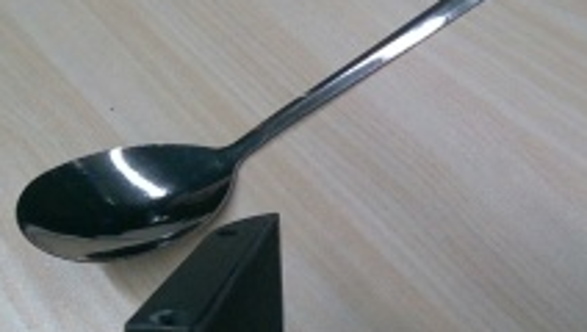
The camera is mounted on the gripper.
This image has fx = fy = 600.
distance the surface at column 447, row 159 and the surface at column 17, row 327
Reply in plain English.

About 0.116 metres apart.

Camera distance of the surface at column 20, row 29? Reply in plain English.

Roughly 0.209 metres.

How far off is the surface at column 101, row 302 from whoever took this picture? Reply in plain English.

Maybe 0.158 metres.

